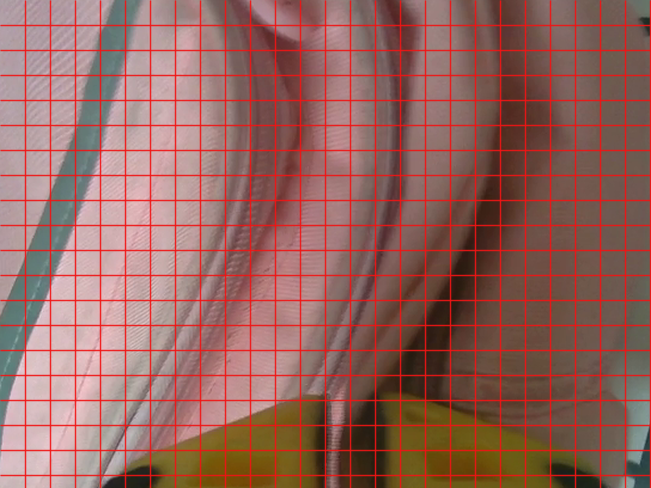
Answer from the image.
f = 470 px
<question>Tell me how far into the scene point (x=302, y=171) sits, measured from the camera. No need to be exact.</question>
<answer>4 in</answer>
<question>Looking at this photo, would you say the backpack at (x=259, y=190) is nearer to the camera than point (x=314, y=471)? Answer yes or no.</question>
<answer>no</answer>
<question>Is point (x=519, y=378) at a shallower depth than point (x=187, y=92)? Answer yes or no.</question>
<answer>yes</answer>
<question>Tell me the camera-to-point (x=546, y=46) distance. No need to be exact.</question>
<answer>3 in</answer>
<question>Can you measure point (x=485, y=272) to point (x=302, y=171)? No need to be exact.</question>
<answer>2 in</answer>
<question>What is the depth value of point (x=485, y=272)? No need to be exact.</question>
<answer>3 in</answer>
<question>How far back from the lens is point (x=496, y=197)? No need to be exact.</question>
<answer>3 in</answer>
